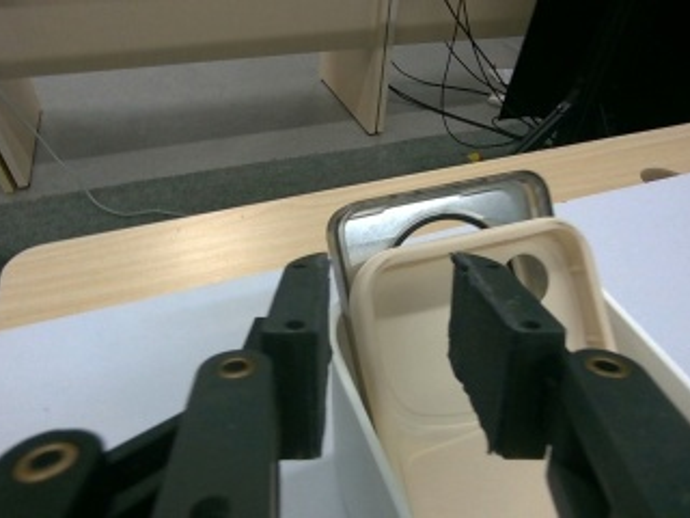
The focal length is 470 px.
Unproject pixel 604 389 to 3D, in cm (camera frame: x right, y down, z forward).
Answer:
(3.6, 1.8, 6.3)

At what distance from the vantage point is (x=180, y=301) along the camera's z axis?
27.6 centimetres

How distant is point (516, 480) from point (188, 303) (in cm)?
19.9

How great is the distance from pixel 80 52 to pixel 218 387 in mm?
1570

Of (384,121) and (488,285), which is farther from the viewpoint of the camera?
(384,121)

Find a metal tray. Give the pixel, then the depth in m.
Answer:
(436, 212), 0.157 m

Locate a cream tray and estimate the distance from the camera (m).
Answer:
[415, 333], 0.142 m

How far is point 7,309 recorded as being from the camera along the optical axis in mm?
294

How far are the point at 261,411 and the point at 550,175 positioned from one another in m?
0.43

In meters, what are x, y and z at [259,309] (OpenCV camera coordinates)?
(-0.049, 0.030, 0.274)

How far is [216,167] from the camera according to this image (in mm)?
1605

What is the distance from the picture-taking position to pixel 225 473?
0.05 m

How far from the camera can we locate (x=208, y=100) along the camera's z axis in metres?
1.97

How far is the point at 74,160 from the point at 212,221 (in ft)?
5.00

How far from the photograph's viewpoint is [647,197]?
0.37m

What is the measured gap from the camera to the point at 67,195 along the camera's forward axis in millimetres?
1474

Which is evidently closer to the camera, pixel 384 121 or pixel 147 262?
pixel 147 262

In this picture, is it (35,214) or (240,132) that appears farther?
(240,132)

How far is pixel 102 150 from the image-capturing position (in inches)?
65.71
